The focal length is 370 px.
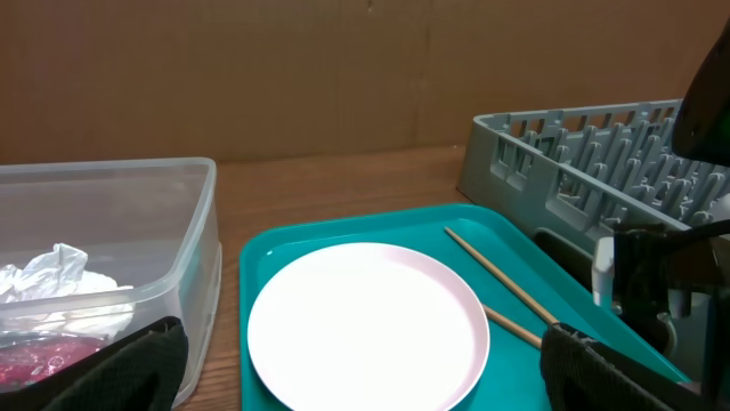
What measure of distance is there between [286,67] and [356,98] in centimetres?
11.8

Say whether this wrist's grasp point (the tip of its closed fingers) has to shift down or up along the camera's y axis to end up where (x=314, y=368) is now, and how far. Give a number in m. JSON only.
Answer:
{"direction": "down", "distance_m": 0.084}

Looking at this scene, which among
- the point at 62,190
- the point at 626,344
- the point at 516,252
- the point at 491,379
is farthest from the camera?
the point at 516,252

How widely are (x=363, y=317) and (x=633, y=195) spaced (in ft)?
1.439

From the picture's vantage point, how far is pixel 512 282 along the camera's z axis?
357 mm

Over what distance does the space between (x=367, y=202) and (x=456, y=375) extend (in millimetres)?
274

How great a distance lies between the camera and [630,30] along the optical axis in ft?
2.209

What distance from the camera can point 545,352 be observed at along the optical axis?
94 mm

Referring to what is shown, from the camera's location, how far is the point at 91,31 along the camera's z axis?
0.463 m

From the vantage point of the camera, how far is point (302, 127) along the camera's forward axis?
595 mm

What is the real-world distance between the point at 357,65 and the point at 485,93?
0.239 m

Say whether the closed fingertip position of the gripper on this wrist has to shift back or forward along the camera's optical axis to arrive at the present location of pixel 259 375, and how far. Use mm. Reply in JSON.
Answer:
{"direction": "forward", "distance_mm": 149}

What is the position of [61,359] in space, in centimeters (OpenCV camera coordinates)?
(-19.5, 9.7, 23.4)

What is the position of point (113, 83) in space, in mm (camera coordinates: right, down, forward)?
(-342, -166, 497)

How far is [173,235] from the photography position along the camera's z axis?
376 millimetres

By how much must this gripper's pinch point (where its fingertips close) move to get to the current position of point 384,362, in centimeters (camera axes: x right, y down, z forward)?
(1.5, 8.3, 18.1)

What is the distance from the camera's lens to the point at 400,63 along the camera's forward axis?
0.587m

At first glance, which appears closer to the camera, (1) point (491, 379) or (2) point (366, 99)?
(1) point (491, 379)

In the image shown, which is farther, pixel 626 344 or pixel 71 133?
pixel 71 133

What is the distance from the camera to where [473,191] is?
511 millimetres

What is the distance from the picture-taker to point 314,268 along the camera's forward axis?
1.138ft

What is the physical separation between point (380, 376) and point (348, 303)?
75 millimetres

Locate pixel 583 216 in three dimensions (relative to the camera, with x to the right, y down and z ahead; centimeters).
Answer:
(21.6, 0.9, 36.5)

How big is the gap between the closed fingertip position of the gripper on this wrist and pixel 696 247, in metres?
0.178

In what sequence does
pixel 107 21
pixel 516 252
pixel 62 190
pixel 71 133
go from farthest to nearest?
pixel 71 133 > pixel 107 21 > pixel 516 252 > pixel 62 190

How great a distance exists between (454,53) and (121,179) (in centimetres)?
50.8

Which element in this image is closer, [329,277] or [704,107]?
[704,107]
